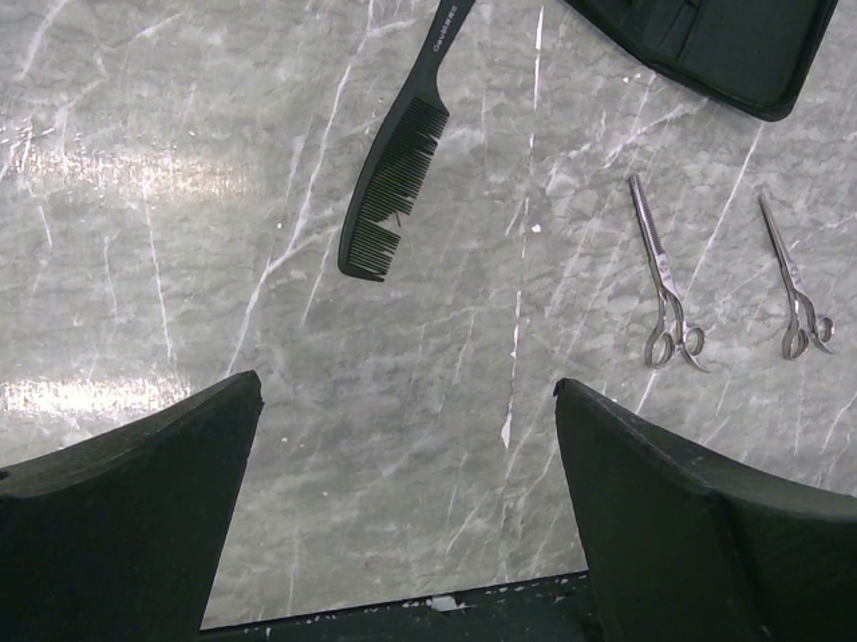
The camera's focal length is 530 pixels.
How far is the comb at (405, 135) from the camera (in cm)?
31.4
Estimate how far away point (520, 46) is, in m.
0.33
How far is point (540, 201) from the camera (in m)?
0.35
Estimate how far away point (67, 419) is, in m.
0.28
